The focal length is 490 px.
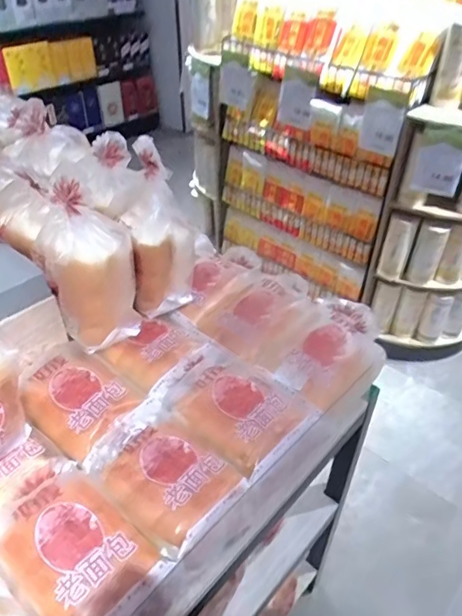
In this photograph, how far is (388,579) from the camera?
1369 millimetres

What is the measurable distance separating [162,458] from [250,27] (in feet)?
5.875

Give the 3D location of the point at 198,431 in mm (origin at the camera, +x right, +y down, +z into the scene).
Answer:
(-44, 167, 658)

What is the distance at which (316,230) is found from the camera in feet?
6.452

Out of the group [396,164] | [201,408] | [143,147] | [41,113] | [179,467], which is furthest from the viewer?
[396,164]

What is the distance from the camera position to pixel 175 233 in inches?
30.53

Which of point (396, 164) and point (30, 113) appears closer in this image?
point (30, 113)

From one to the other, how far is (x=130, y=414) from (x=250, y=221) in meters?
1.557

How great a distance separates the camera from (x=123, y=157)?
2.696ft

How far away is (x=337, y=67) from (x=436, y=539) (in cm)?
153.2

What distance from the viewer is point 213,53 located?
6.484ft

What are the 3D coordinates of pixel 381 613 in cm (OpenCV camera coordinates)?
(40.8, 83.0, 132.3)

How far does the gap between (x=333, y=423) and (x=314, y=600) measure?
2.685 ft

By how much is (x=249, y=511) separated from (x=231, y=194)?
1686 millimetres

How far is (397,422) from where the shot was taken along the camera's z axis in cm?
180.7

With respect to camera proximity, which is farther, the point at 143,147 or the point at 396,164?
the point at 396,164

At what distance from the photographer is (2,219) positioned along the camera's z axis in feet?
2.528

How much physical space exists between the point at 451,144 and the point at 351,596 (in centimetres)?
134.3

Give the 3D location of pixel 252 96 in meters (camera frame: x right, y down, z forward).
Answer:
(0.090, -0.871, 2.012)

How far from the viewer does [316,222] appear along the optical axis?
6.430 feet

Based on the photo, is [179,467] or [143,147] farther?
[143,147]

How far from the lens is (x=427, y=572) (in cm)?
137.2

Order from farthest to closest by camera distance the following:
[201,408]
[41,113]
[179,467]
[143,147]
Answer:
[41,113] > [143,147] > [201,408] > [179,467]
